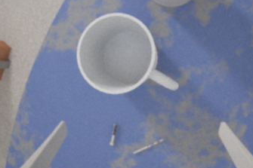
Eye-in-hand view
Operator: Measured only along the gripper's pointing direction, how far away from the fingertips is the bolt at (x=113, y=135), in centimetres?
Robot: 12.9 cm.
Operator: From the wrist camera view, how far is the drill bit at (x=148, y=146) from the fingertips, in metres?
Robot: Looks like 0.171 m.
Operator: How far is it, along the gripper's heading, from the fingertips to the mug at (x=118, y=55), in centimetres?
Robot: Approx. 16.4 cm.
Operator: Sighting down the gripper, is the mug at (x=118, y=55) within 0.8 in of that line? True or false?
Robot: False.
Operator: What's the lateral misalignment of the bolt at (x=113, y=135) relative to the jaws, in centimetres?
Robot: 4.7 cm to the left, approximately.
